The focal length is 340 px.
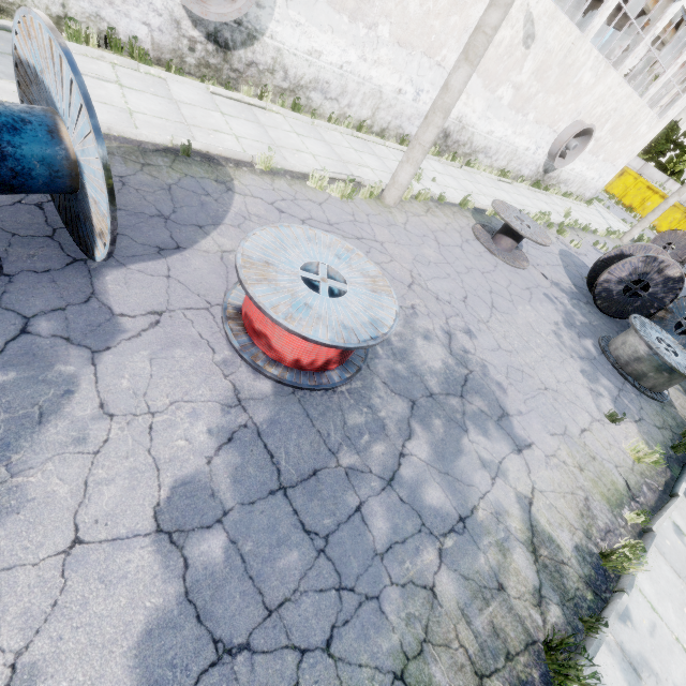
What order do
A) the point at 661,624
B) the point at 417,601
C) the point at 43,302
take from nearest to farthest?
the point at 417,601 < the point at 43,302 < the point at 661,624

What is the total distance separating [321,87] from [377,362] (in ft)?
31.2

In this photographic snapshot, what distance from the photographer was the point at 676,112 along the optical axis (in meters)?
20.4

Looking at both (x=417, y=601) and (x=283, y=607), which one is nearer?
(x=283, y=607)

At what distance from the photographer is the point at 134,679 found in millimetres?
2170

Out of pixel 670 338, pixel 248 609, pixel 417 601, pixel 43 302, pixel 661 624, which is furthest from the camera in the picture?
pixel 670 338

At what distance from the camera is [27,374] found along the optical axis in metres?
2.97

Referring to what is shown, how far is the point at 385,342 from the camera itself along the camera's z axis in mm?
5301

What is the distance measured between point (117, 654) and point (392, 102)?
1417cm

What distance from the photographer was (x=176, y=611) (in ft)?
8.02

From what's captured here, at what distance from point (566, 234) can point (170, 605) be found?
693 inches

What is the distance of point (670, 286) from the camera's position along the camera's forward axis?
380 inches

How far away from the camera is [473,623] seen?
3252 millimetres

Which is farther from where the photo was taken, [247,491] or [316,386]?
[316,386]

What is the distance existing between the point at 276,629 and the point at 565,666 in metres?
2.73

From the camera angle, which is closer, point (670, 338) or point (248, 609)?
point (248, 609)

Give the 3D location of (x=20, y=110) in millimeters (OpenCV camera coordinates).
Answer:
(-2729, -1966, 2906)

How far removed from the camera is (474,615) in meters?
3.30

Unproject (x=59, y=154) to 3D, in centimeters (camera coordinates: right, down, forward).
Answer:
(-253, -168, 306)

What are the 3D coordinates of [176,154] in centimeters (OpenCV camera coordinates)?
(-296, -334, 609)

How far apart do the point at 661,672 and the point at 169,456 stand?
5730 mm

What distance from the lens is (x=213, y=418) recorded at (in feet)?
11.2

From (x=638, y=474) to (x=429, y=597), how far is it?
5072mm
